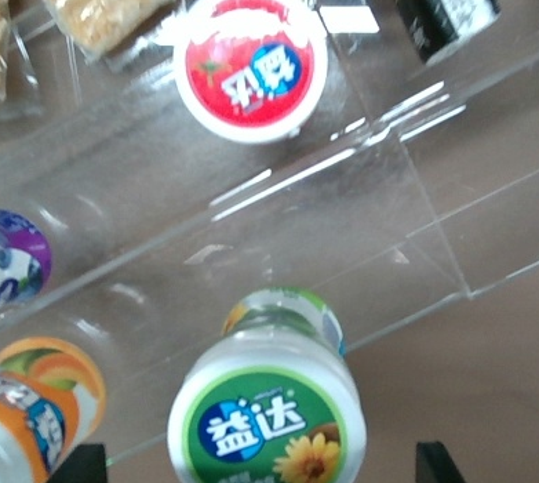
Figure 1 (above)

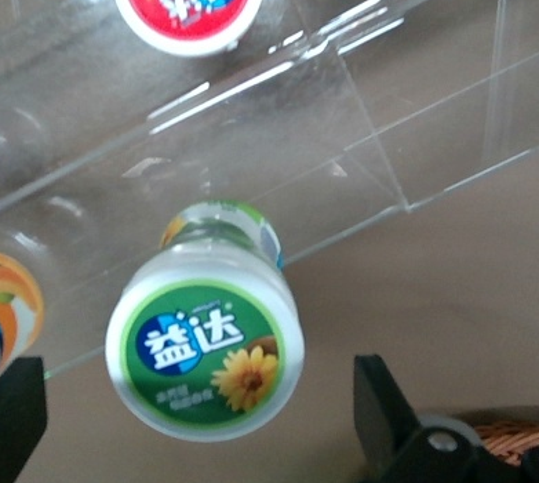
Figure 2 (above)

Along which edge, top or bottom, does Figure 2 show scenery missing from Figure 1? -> Bottom
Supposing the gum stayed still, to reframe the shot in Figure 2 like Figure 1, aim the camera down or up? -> Up
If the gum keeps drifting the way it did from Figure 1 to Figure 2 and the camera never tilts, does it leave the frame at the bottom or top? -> Top
